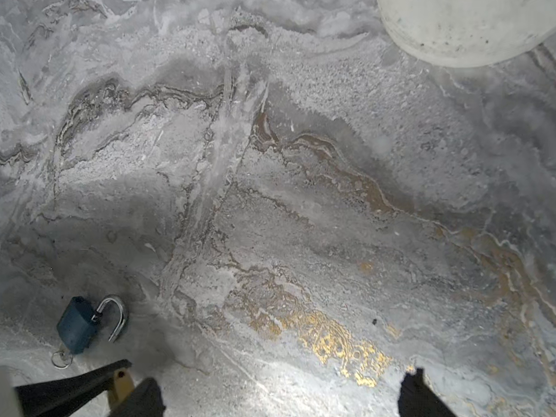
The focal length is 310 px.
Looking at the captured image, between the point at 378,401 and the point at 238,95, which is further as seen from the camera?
the point at 238,95

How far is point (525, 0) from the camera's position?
0.169 m

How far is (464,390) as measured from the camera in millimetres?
167

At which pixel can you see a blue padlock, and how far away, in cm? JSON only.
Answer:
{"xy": [77, 326], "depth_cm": 28.2}

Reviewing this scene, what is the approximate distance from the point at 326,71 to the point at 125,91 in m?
0.205

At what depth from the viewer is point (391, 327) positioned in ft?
0.611

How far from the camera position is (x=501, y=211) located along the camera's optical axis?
0.557ft

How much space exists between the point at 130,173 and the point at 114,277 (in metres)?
0.093

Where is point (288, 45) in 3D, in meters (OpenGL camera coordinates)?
(0.008, 0.116, -0.239)

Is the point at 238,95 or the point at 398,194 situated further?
the point at 238,95

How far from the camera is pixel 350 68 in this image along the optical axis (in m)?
0.216

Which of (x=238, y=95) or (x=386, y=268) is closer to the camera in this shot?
(x=386, y=268)

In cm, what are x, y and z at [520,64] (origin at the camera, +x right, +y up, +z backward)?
(13.7, 7.6, -17.5)

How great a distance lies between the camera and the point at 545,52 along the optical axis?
170 mm

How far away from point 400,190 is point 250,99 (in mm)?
133

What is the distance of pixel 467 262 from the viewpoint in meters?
0.174

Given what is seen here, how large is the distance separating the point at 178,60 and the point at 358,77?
0.547 feet

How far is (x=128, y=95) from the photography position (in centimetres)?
30.8
